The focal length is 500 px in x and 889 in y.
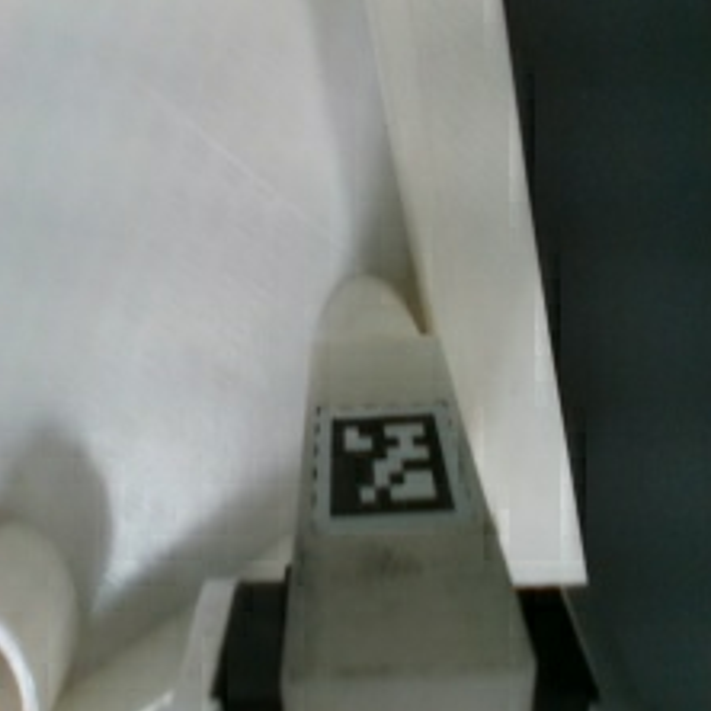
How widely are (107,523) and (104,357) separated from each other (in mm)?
29

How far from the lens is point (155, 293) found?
0.144m

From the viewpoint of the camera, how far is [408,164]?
0.117m

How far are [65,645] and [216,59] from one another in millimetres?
103

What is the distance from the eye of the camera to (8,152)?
0.440 ft

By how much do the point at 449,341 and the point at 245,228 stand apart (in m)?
0.060

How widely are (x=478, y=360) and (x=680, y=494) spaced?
0.091 metres

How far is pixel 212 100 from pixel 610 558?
0.489ft

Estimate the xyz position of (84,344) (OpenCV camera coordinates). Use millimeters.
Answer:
(-76, -2, 144)

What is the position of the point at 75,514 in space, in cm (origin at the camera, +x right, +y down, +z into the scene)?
(-8.3, 2.7, 15.2)

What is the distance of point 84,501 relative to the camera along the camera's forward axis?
0.497 feet

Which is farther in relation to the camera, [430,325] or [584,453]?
[584,453]

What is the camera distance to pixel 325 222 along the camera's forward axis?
0.469 ft

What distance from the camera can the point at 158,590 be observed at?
15.7 cm

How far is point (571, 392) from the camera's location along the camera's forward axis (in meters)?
0.159

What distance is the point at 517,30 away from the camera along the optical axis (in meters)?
0.141

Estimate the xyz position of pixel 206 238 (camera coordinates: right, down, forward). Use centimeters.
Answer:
(-4.2, -1.8, 14.2)

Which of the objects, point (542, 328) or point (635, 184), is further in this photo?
point (635, 184)

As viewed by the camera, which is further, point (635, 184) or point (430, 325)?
point (635, 184)

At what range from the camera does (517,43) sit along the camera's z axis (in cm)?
14.1

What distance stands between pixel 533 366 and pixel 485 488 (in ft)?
0.070
